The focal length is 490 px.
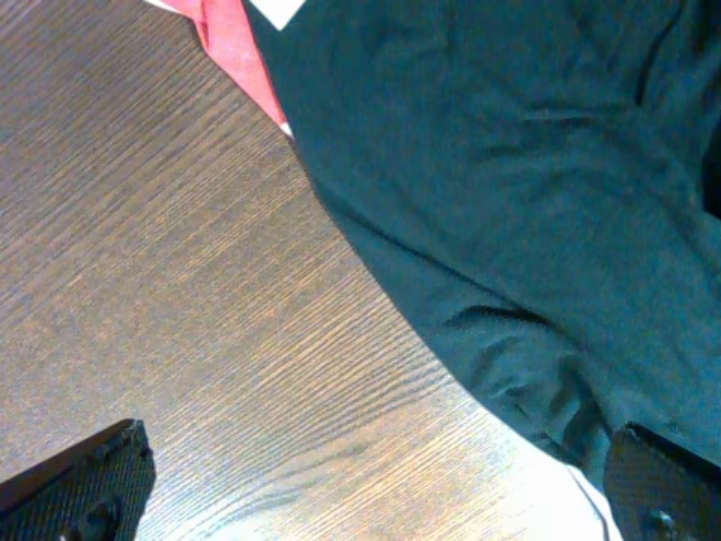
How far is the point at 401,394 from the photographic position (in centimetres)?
26.9

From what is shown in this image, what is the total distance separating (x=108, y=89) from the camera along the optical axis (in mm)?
240

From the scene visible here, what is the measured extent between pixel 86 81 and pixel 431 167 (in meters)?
0.173

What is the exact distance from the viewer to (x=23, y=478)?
0.069m

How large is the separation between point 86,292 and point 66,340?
29mm

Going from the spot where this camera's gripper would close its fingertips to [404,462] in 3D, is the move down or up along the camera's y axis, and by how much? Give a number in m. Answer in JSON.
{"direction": "down", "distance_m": 0.074}

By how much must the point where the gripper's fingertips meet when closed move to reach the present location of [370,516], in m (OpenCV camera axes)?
(0.003, 0.108, 0.187)

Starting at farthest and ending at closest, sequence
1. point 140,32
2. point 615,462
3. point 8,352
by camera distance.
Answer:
point 8,352 → point 140,32 → point 615,462

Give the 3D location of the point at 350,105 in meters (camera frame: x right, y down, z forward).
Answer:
(-0.004, -0.078, 0.232)

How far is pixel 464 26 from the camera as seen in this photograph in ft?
0.745

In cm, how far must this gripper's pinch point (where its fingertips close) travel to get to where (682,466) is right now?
5.1

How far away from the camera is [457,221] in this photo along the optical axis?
0.803 feet

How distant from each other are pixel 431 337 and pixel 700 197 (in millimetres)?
156

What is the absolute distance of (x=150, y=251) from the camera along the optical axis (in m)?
0.255

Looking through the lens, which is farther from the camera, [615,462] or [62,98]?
[62,98]

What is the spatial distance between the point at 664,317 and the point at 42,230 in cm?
32.8

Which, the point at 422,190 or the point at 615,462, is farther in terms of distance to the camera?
the point at 422,190

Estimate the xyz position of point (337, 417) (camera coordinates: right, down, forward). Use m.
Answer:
(-0.013, 0.081, 0.271)

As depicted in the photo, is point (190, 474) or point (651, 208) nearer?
point (651, 208)

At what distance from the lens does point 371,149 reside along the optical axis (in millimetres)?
237

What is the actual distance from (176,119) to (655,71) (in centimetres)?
23.7

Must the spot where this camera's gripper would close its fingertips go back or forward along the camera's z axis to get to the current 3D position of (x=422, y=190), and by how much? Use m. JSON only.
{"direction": "forward", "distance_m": 0.147}

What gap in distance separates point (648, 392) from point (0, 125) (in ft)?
1.191

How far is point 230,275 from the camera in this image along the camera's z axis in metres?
0.257

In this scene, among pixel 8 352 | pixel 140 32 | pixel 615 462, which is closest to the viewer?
pixel 615 462

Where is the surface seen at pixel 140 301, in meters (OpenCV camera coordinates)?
(-0.115, 0.016, 0.260)

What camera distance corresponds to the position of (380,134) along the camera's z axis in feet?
0.772
